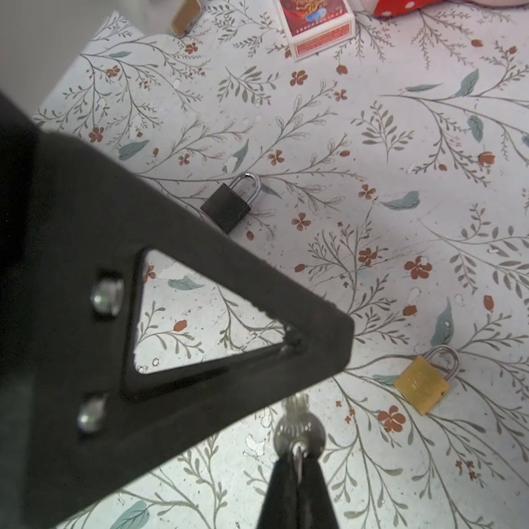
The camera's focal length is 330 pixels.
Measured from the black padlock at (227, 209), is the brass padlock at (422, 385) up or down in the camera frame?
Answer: down
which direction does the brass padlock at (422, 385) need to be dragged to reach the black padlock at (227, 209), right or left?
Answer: left
